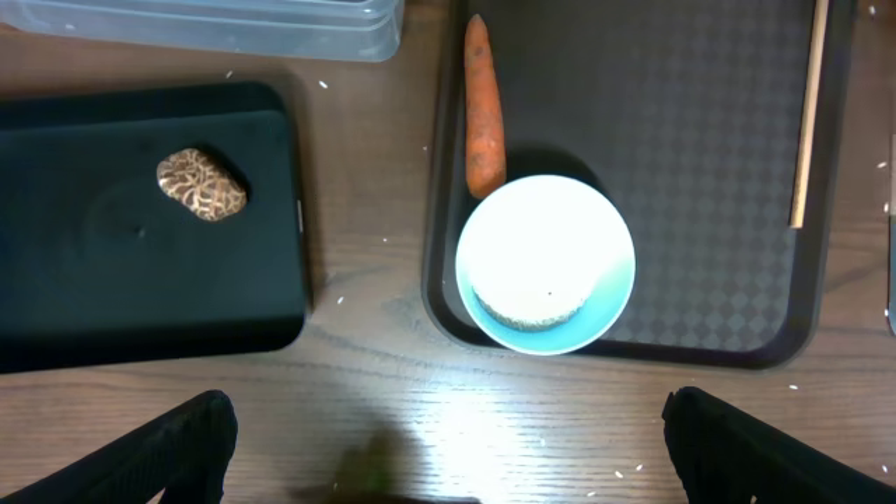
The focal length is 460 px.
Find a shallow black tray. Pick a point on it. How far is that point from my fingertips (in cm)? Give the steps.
Where the fingertips would meet: at (446, 413), depth ≈ 9.5 cm
Shallow black tray: at (84, 280), depth ≈ 34.8 cm
Forward = object depth - fingertip depth = 34.8 - 9.5 = 25.3 cm
Right of the fingertips ≈ -28.3 cm
Down from the fingertips ≈ -1.2 cm
Distance = √(forward² + right² + down²) = √(25.3² + (-28.3)² + (-1.2)²) = 38.0 cm
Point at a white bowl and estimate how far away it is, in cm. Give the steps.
Pixel: (545, 263)
Edges: (455, 265), (636, 265)
Apparent span = 636 - 455 = 181 px
True span ≈ 12.1 cm
Distance from the camera = focal length × true span / apparent span = 460 × 12.1 / 181 = 30.8 cm
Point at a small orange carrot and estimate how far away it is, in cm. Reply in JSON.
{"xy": [482, 104], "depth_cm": 32.5}
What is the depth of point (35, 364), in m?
0.346
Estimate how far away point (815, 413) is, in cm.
35.9
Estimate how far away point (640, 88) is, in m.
0.348
